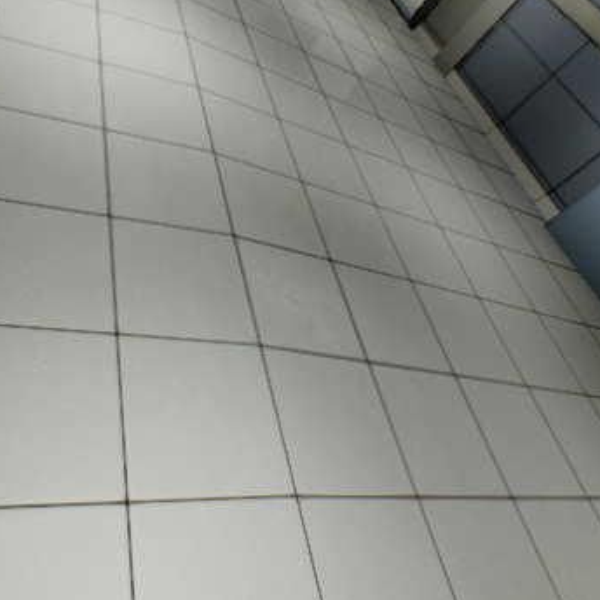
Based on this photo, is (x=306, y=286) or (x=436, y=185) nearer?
(x=306, y=286)

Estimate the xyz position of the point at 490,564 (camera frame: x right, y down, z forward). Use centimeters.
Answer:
(59, 84, 202)

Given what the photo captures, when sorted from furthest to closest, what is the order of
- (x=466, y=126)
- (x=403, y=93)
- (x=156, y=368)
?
1. (x=466, y=126)
2. (x=403, y=93)
3. (x=156, y=368)

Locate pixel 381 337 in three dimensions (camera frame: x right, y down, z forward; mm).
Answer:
(309, 142, 2394)

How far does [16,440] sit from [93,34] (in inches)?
82.6

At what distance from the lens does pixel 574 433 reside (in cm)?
286

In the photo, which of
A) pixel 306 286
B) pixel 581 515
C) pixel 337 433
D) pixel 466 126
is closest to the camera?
pixel 337 433

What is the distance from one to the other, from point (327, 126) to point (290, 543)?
2.43 meters

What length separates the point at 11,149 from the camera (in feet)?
6.14

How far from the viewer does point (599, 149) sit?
4.35m

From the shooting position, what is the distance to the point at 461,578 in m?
1.90

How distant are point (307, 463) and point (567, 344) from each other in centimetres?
218

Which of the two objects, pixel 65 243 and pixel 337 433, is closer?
pixel 65 243

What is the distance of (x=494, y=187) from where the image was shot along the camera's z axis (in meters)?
4.35

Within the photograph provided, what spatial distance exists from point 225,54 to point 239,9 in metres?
0.77

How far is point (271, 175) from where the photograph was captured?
2.63 m

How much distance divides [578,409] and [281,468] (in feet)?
6.23

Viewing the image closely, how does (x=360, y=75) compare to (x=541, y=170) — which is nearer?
(x=360, y=75)

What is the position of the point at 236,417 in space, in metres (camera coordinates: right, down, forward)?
(-0.20, 0.35, 1.72)

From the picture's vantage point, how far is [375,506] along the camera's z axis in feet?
6.07

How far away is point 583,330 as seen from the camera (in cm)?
366

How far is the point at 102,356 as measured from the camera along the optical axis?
1.60 meters

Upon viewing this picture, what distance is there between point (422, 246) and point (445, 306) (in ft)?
1.30
